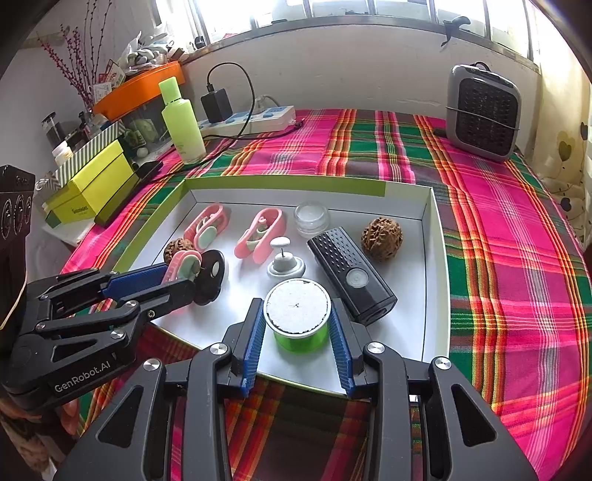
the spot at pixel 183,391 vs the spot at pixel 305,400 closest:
spot at pixel 183,391
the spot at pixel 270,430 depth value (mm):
97
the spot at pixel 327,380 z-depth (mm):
111
